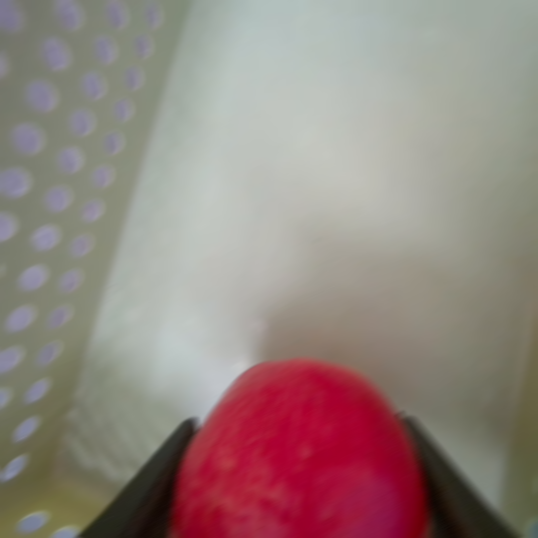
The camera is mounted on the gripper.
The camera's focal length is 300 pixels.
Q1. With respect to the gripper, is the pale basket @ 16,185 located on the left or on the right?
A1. Left

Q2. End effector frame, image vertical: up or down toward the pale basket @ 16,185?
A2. Up

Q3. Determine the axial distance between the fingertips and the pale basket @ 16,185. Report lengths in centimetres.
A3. 3.9 cm

